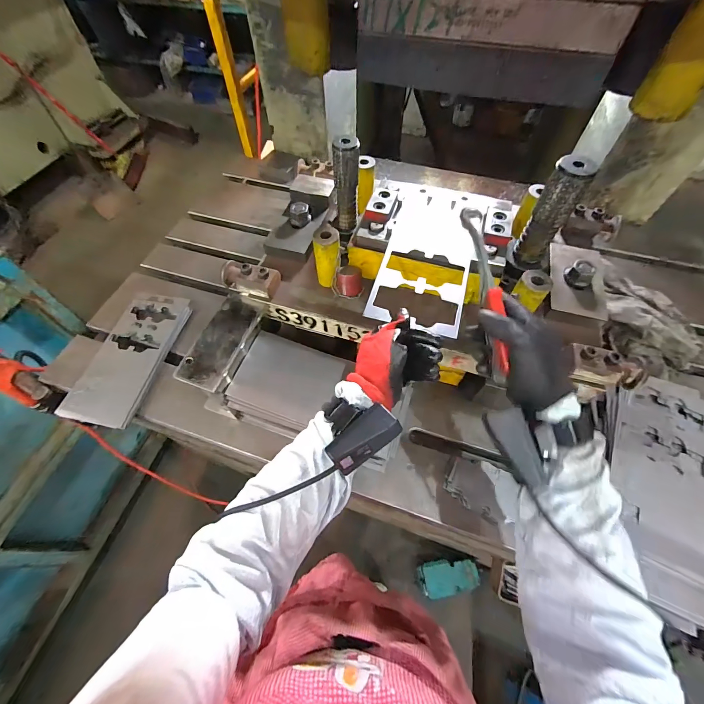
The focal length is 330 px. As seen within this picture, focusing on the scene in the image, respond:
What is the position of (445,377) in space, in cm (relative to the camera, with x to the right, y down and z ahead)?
(16.4, 4.3, 59.0)

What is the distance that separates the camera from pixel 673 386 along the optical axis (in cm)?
57.0

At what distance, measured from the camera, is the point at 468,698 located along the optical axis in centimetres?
42.2

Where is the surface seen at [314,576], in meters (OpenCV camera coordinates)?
(-0.080, 0.475, 0.721)

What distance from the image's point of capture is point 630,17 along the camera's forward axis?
0.800ft

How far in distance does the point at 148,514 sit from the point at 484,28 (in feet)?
6.095

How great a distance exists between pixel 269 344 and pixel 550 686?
0.474m

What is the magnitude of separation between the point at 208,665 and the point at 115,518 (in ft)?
4.665

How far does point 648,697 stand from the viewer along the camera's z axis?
238 mm

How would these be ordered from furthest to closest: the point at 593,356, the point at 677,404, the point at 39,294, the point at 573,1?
the point at 39,294, the point at 677,404, the point at 593,356, the point at 573,1

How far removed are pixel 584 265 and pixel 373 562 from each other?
4.047 ft

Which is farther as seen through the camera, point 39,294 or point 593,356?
point 39,294

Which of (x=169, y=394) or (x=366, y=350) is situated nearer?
(x=366, y=350)

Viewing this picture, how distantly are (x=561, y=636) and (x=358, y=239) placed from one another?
49.2 centimetres

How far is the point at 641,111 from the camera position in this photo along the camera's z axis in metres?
0.256

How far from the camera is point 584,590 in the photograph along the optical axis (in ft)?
0.896

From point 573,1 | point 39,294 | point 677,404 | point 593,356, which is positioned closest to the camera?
point 573,1

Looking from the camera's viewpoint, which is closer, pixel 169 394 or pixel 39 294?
pixel 169 394

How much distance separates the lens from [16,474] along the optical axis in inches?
36.20

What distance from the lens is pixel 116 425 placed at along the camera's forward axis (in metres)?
0.565

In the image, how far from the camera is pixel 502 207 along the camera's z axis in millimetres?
529

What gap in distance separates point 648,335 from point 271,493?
2.304ft

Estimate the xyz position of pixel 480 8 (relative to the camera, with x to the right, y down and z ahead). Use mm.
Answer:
(104, -281, 262)
